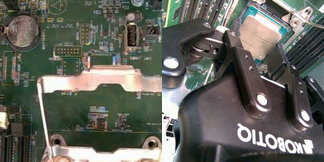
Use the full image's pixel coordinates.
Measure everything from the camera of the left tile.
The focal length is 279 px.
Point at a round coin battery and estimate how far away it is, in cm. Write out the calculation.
Pixel: (24, 33)
Edges: (13, 18), (34, 47)
Apparent size = √((34 - 13)² + (47 - 18)²) = 36 px
Actual size ≈ 2.2 cm
Depth = focal length × actual size / apparent size = 279 × 2.2 / 36 = 17.1 cm
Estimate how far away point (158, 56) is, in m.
0.166
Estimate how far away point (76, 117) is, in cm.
16.6
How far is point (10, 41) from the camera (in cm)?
17.1
